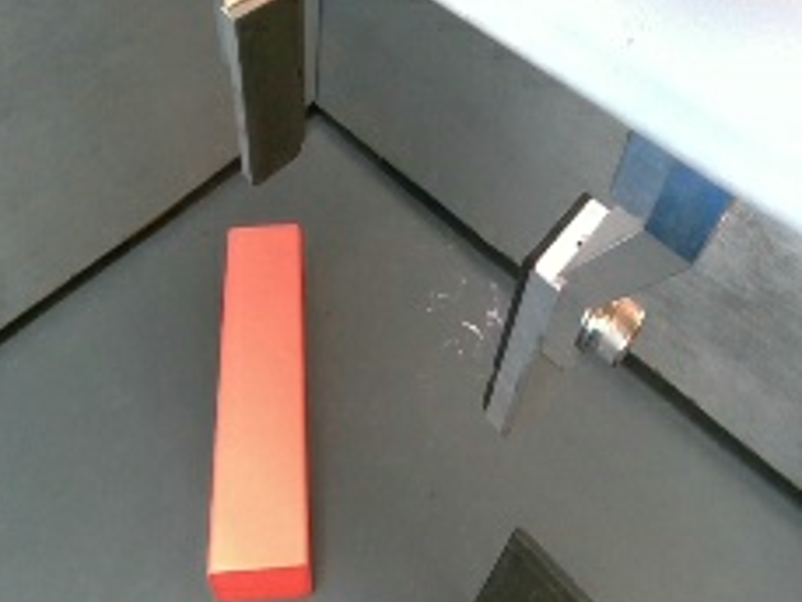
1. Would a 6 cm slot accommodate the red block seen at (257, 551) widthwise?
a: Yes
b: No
a
